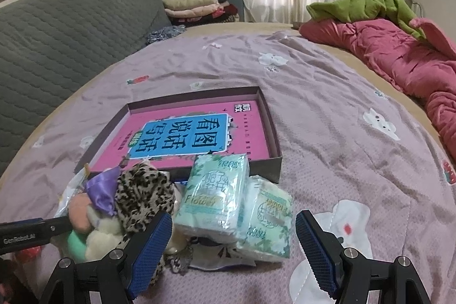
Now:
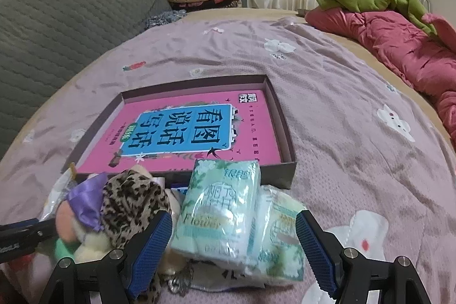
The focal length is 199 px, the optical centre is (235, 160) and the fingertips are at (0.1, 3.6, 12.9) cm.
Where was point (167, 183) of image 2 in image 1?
[171, 177]
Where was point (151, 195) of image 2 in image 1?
[158, 184]
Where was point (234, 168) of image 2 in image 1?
[227, 160]
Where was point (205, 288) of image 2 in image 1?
[202, 268]
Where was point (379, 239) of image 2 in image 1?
[361, 224]
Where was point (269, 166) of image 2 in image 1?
[258, 161]
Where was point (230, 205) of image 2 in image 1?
[223, 187]
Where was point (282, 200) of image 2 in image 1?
[269, 188]
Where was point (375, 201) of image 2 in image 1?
[357, 192]
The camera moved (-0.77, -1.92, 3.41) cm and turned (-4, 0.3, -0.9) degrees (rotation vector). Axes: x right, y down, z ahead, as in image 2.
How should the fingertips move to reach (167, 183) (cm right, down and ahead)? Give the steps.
Match in image 1: (171, 177)
Lens distortion: small
With the camera's turn undone = (171, 177) rotated by (4, -0.3, 0.9) degrees = (170, 162)
Shift in y = 162 - 183 = -21 px
Pixels from centre = 162 - 160 = 2 px
Depth = (focal length · move down - pixels from centre · move ahead) / shift = (199 · (-1.92) - 2 · 3.41) / (-21) = (-382.08 - 6.82) / (-21) = -388.9 / (-21) = 18.5 cm
Right of the camera ≈ -6.7 cm
Down from the camera ≈ 2.2 cm
From the fingertips = (right, down, depth) - fingertips = (-6.7, 2.2, 18.5) - (0.1, 3.6, 12.9) = (-6.8, -1.4, 5.6) cm
Is that point where the fingertips would close? no
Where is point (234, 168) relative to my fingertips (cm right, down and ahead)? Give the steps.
Match in image 1: (227, 160)
Lens distortion: small
With the camera's turn undone = (227, 160) rotated by (4, -0.3, 0.9) degrees = (226, 146)
Shift in y = 146 - 168 = -22 px
Pixels from centre = 146 - 160 = -14 px
Depth = (focal length · move down - pixels from centre · move ahead) / shift = (199 · (-1.92) - (-14) · 3.41) / (-22) = (-382.08 - (-47.74)) / (-22) = -334.34 / (-22) = 15.2 cm
Right of the camera = (x - centre x) · depth / focal length = (234 - 235) · 15.2 / 199 = -0.1 cm
Down from the camera = (y - centre y) · depth / focal length = (168 - 160) · 15.2 / 199 = 0.6 cm
From the fingertips = (right, down, depth) - fingertips = (-0.1, 0.6, 15.2) - (0.1, 3.6, 12.9) = (-0.2, -3.0, 2.3) cm
Is that point where the fingertips would close? no
